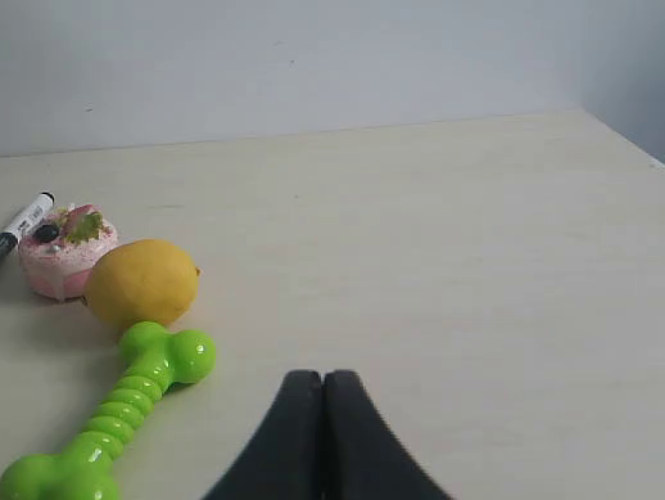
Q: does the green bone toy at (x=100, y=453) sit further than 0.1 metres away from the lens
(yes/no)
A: yes
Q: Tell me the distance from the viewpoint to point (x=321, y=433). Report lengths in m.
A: around 0.096 metres
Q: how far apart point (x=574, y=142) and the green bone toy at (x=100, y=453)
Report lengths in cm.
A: around 54.7 centimetres
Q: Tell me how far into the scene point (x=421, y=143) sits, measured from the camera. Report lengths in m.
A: around 0.660 metres
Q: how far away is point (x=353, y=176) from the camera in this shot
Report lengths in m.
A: around 0.598 metres
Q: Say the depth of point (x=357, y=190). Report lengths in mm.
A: around 576 millimetres
